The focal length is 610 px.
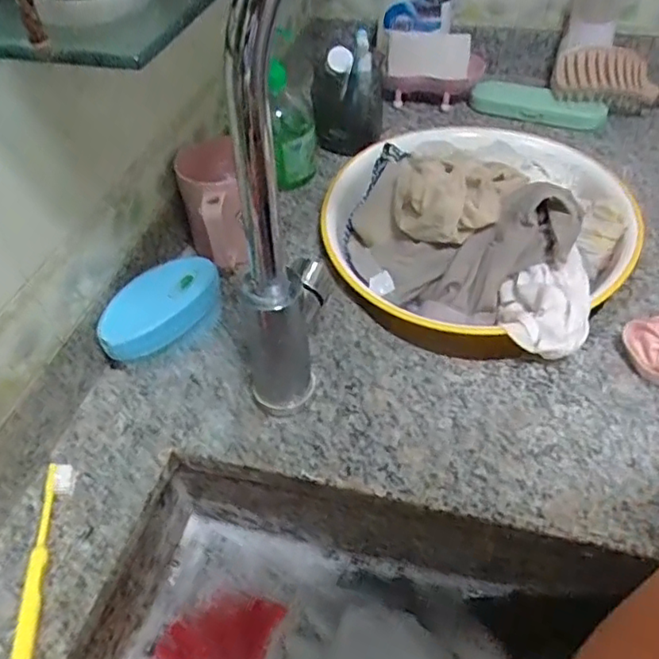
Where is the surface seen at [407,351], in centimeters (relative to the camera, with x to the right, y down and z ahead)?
(6.7, 1.9, 52.6)

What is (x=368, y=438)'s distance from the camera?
466mm

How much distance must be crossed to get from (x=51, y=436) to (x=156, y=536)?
116 mm

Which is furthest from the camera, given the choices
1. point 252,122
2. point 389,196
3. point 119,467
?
point 389,196

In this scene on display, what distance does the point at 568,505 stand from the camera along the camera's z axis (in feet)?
1.389

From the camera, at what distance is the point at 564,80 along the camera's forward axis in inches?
28.32

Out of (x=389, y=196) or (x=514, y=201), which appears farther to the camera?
(x=389, y=196)

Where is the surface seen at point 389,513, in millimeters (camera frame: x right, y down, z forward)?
(44, 135, 451)

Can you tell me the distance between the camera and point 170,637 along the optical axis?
481mm

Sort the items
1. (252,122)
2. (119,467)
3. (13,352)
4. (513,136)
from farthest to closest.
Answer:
(513,136) → (119,467) → (13,352) → (252,122)

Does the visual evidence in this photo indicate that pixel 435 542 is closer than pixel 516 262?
Yes

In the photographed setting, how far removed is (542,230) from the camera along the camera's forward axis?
0.522 meters

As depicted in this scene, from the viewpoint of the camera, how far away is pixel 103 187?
47.7 cm

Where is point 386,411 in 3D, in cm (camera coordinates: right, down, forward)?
(4.5, 6.5, 48.2)

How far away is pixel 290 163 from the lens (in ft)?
2.207

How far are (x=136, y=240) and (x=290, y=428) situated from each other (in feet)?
0.712

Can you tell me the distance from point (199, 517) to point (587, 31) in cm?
67.3

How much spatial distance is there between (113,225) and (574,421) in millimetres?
396

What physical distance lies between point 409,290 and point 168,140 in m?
0.256

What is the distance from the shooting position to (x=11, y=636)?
1.236ft

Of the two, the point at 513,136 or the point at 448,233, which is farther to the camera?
the point at 513,136

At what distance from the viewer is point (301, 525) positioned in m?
0.505

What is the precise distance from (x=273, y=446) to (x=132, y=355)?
138 millimetres
